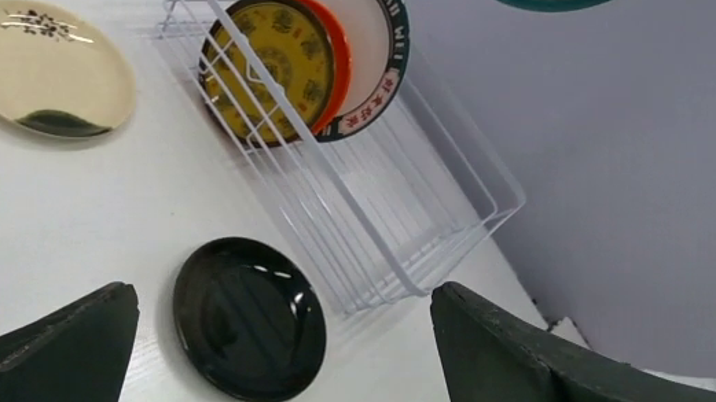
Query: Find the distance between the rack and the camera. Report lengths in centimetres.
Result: 61.7 cm
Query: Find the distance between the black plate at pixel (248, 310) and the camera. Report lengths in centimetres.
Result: 46.5 cm
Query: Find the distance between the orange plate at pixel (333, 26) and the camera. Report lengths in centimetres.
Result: 51.3 cm
